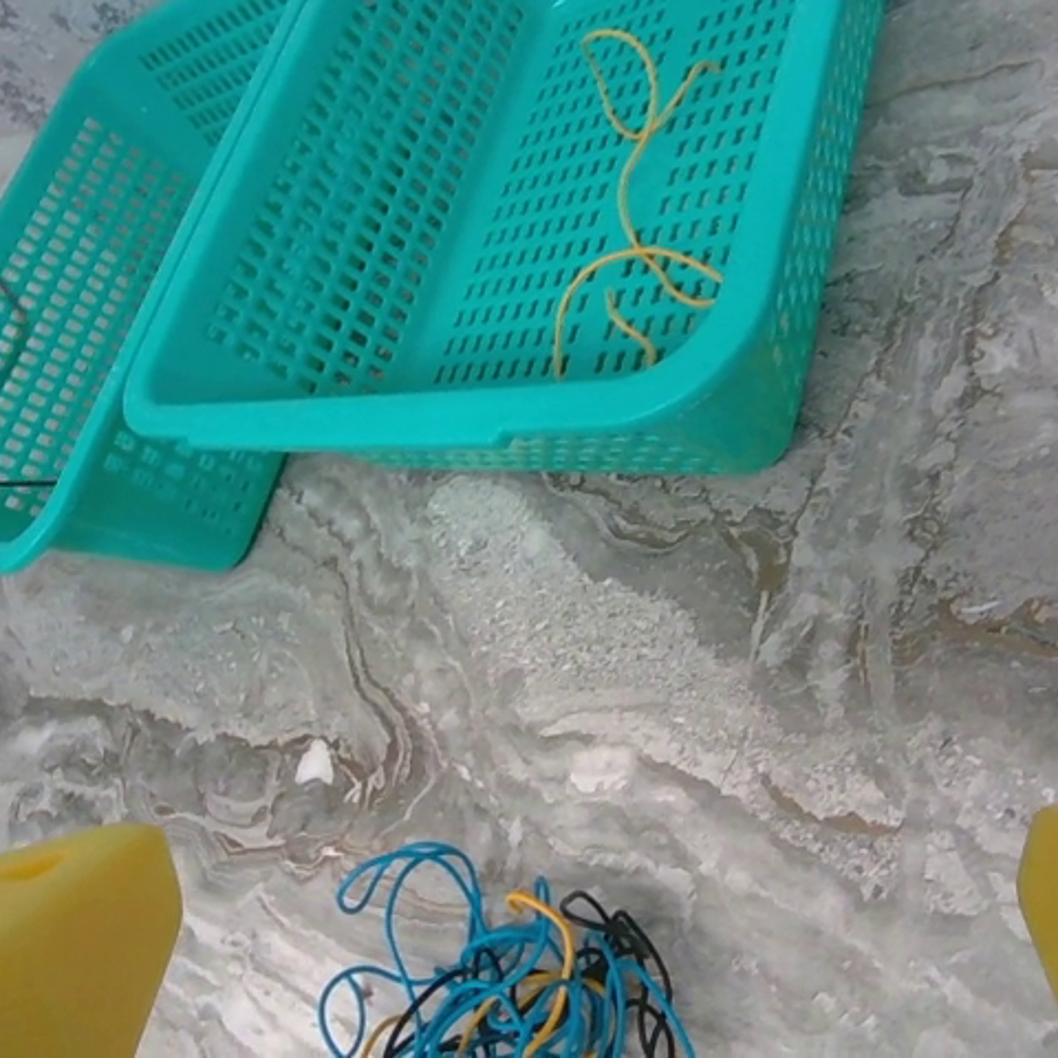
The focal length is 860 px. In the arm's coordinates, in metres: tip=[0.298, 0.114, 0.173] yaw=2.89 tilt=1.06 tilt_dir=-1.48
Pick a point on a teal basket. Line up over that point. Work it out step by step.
Teal basket: at (402, 208)
Spot straight below the gripper: (933, 943)
Offset right in the image ≈ -0.164 m
Offset up in the image ≈ 0.318 m
Image right, in the arm's axes = (cos(yaw), sin(yaw)) = (cos(2.89), sin(2.89)) = (-0.969, 0.249)
Image up, in the arm's axes = (-sin(yaw), cos(yaw)) = (-0.249, -0.969)
Move = offset right × image right + offset up × image up = -0.164 × (-0.969, 0.249) + 0.318 × (-0.249, -0.969) = (0.080, -0.349) m
New position = tip + move = (0.298, 0.114) + (0.080, -0.349) = (0.378, -0.235) m
Length of the move = √(0.080² + (-0.349)²) = 0.358 m
Lined up before the move (within 0.02 m)? 0.358 ≥ 0.02, so no
